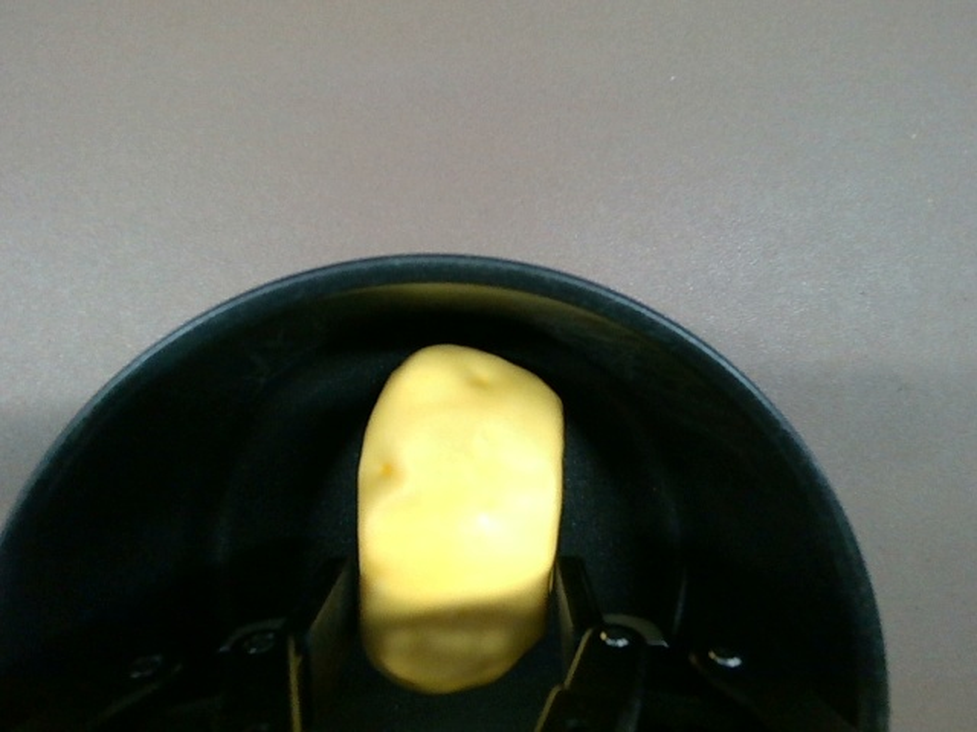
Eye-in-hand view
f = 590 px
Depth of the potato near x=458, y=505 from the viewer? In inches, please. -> About 5.3 in from the camera.
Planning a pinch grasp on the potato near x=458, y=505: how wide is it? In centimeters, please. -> roughly 4.7 cm
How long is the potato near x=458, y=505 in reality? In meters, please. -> About 0.081 m.
